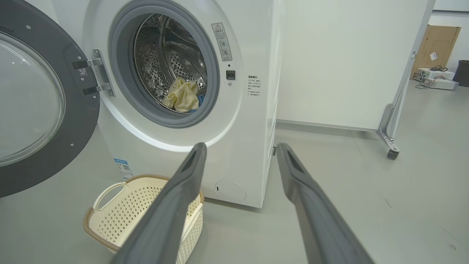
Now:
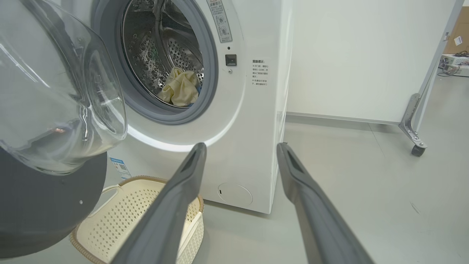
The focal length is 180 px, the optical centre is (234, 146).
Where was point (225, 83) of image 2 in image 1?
[225, 93]
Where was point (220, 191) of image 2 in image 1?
[217, 188]
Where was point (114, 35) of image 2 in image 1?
[127, 48]
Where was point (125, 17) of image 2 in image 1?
[137, 33]
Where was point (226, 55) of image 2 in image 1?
[227, 71]
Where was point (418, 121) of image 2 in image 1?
[393, 129]
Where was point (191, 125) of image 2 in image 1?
[193, 128]
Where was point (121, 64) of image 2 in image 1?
[131, 74]
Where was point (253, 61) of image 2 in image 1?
[249, 76]
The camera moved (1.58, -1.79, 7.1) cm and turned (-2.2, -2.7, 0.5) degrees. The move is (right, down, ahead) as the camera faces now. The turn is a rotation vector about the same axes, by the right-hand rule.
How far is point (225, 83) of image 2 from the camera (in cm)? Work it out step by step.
Match in image 1: (225, 93)
Lens distortion: small
With the camera's turn undone = (225, 93) rotated by (2.2, 2.7, -0.5) degrees = (233, 86)
Parallax in x = 233 - 225 = 8 px, too small to triangulate
Estimated depth ≈ 38.1 cm
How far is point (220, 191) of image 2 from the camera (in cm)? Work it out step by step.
Match in image 1: (217, 188)
Lens distortion: small
With the camera's turn undone = (217, 188) rotated by (2.2, 2.7, -0.5) degrees = (226, 181)
Parallax in y = 181 - 191 = -10 px
Pixels from centre = 181 - 146 = 35 px
Depth = (focal length · move down - pixels from centre · move ahead) / parallax = (180 · (-1.79) - 35 · 7.1) / (-10) = (-322.2 - 248.5) / (-10) = -570.7 / (-10) = 57.1 cm
